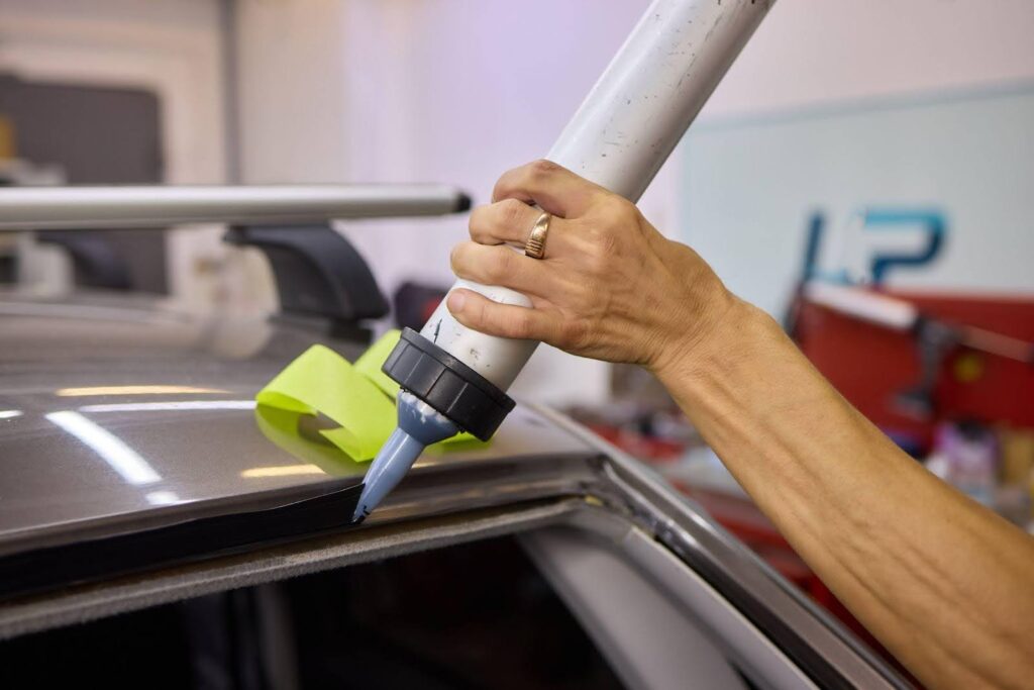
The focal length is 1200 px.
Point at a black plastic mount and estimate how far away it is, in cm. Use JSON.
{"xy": [316, 272], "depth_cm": 63.7}
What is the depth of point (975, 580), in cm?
44.5
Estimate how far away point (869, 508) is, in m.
0.449
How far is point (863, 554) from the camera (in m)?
0.454
